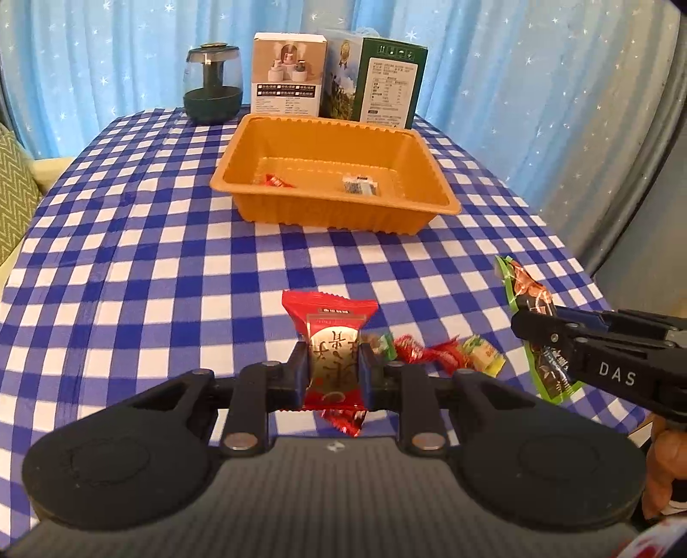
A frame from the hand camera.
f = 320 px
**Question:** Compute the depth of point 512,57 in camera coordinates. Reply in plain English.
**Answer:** I'd say 25.8 inches.

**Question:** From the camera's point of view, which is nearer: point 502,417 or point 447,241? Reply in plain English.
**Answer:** That would be point 502,417.

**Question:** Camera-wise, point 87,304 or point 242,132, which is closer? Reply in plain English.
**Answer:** Point 87,304 is nearer.

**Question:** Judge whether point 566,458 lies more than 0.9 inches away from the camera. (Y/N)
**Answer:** Y

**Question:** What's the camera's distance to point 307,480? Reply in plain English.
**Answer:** It's roughly 1.9 inches from the lens.

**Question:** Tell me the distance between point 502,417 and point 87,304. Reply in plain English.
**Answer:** ~13.5 inches

